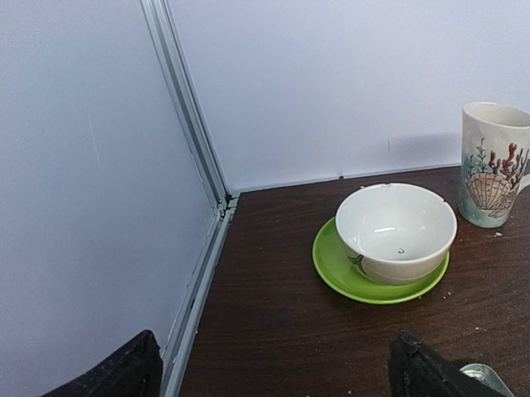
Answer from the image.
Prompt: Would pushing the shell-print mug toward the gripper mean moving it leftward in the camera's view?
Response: Yes

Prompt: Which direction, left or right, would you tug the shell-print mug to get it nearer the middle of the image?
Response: Left

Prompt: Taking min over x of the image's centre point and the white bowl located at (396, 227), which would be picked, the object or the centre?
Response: The centre

